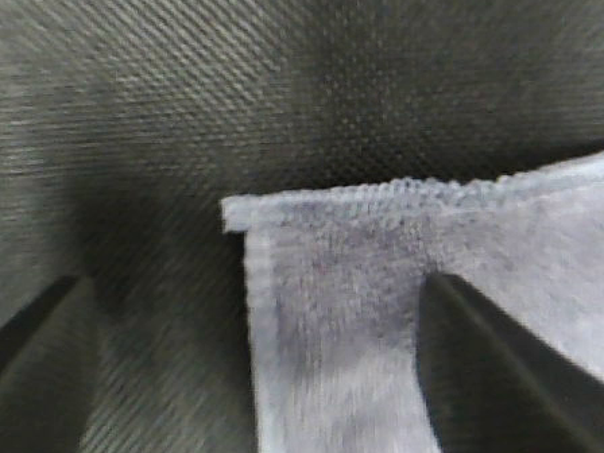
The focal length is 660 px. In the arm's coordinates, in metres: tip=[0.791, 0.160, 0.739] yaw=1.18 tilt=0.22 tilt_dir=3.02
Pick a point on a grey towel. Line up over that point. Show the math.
Grey towel: at (577, 246)
Where the gripper would land: (257, 312)
Gap right in the image ≈ 0.058 m
Gap up in the image ≈ 0.015 m
Image right, in the arm's axes = (cos(yaw), sin(yaw)) = (cos(1.18), sin(1.18)) = (0.381, 0.925)
Image up, in the arm's axes = (-sin(yaw), cos(yaw)) = (-0.925, 0.381)
Move = gap right × image right + gap up × image up = 0.058 × (0.381, 0.925) + 0.015 × (-0.925, 0.381) = (0.008, 0.059) m
New position = tip + move = (0.791, 0.160) + (0.008, 0.059) = (0.799, 0.219) m
Length of the move = √(0.008² + 0.059²) = 0.060 m
Already lined up (within 0.02 m)? 0.060 ≥ 0.02, so no
